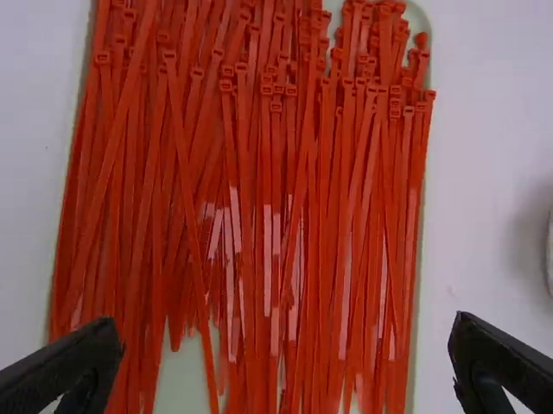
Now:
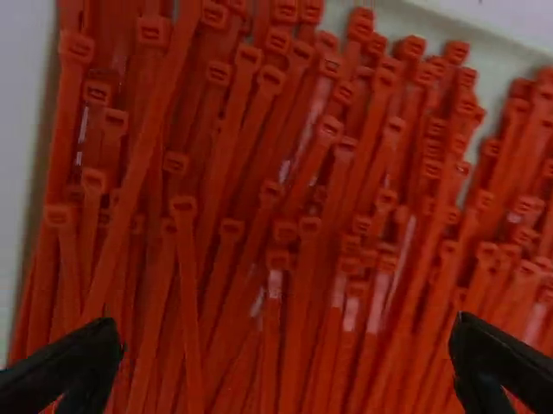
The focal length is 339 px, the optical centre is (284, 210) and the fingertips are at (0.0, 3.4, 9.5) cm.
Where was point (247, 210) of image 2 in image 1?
[205, 63]
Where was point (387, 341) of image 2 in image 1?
[300, 153]
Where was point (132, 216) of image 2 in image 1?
[141, 60]
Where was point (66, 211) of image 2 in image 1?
[107, 53]
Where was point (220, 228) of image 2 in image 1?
[191, 72]
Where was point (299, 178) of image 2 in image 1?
[231, 44]
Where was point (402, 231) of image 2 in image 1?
[296, 76]
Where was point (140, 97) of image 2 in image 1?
[142, 1]
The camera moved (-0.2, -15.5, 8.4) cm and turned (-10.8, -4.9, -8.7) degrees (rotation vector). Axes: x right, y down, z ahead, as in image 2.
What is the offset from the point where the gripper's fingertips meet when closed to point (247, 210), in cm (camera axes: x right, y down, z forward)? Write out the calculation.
Match in image 1: (205, 63)
Lens distortion: small
With the camera's turn undone = (205, 63) rotated by (10.8, 4.9, 8.7) degrees = (258, -27)
Disparity in y = -27 - 210 = -237 px
Pixels from centre = -27 - 210 = -237 px
Depth = (focal length * move down - pixels from centre * move ahead) / disparity = (339 * (-15.5) - (-237) * 8.4) / (-237) = (-5254.5 - (-1990.8)) / (-237) = -3263.7 / (-237) = 13.8 cm
Right of the camera = (x - centre x) * depth / focal length = (247 - 284) * 13.8 / 339 = -1.5 cm
Down from the camera = (y - centre y) * depth / focal length = (210 - 210) * 13.8 / 339 = 0.0 cm
Offset = (right, down, depth) - fingertips = (-1.5, 0.0, 13.8) - (0.0, 3.4, 9.5) = (-1.5, -3.4, 4.3) cm
Between the fingers? no
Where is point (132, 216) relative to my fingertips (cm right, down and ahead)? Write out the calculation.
Match in image 1: (141, 60)
Lens distortion: small
With the camera's turn undone = (141, 60) rotated by (10.8, 4.9, 8.7) degrees = (191, -38)
Disparity in y = -38 - 216 = -254 px
Pixels from centre = -38 - 210 = -248 px
Depth = (focal length * move down - pixels from centre * move ahead) / disparity = (339 * (-15.5) - (-248) * 8.4) / (-254) = (-5254.5 - (-2083.2)) / (-254) = -3171.3 / (-254) = 12.5 cm
Right of the camera = (x - centre x) * depth / focal length = (132 - 284) * 12.5 / 339 = -5.6 cm
Down from the camera = (y - centre y) * depth / focal length = (216 - 210) * 12.5 / 339 = 0.2 cm
Offset = (right, down, depth) - fingertips = (-5.6, 0.2, 12.5) - (0.0, 3.4, 9.5) = (-5.6, -3.2, 3.0) cm
Between the fingers? no
